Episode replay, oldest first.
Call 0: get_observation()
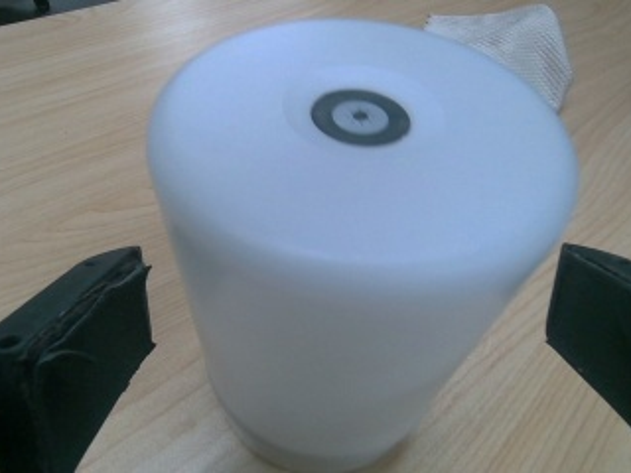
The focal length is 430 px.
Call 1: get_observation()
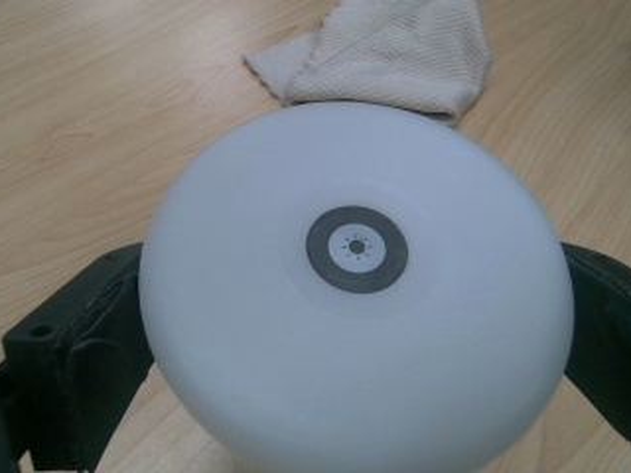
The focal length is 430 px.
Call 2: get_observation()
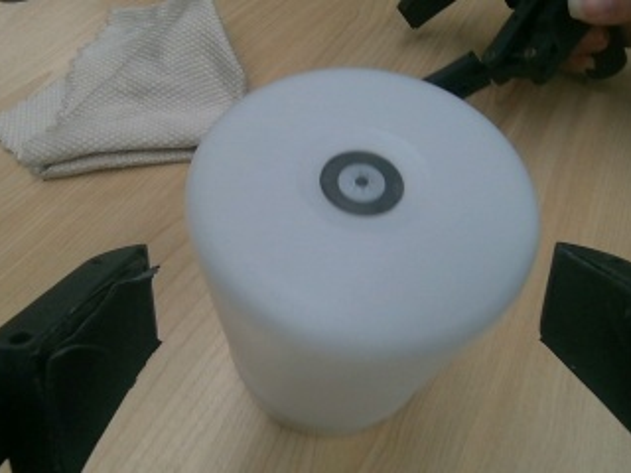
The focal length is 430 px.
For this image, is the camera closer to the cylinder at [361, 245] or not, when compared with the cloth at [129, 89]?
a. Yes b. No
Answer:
a
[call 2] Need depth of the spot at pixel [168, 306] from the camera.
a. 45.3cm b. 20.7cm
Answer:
b
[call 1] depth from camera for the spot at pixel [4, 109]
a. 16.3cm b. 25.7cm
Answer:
b
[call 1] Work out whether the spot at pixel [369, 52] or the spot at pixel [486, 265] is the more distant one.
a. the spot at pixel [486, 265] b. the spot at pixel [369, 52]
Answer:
b
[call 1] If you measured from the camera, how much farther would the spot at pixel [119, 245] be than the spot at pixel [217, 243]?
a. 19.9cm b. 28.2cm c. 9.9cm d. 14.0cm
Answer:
d
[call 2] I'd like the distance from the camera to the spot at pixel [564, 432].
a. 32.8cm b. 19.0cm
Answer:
b
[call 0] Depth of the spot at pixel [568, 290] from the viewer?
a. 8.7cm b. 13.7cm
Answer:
a
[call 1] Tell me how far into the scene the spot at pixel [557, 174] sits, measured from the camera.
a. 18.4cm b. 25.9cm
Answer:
b
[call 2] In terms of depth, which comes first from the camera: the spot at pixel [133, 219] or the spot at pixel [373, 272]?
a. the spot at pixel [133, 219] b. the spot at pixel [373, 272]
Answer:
b
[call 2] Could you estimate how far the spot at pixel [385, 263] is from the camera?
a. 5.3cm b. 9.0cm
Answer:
b
